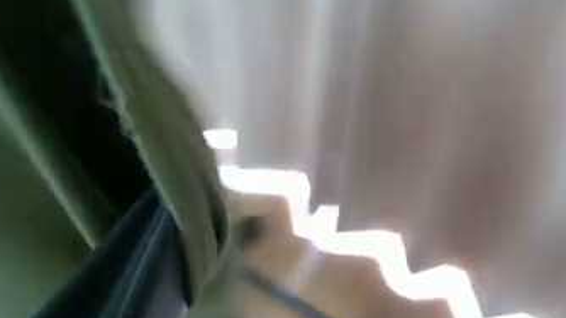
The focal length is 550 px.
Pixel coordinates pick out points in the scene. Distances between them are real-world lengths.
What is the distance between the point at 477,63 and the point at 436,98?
8.5 cm

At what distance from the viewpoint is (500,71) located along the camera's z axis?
631mm

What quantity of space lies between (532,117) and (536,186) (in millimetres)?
121

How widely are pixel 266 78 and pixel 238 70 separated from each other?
0.058 meters

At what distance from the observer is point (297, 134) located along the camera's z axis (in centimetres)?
94.0

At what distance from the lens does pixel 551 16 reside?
54.7cm

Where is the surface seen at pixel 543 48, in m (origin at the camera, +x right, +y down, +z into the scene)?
(0.285, -0.123, 0.575)

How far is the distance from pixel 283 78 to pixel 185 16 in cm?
18.2

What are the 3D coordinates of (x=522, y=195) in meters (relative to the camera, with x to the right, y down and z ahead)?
(0.343, 0.050, 0.739)

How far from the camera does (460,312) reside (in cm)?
99.8

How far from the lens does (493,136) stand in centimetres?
69.8

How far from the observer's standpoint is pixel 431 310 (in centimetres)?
100.9

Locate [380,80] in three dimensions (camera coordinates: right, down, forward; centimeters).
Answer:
(13.6, -10.6, 74.9)

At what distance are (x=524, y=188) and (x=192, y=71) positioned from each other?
1.953 ft

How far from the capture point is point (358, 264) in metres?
1.073

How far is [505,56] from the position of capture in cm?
61.2

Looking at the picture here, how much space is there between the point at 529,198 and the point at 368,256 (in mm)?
414

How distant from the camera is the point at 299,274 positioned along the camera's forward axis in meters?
1.070
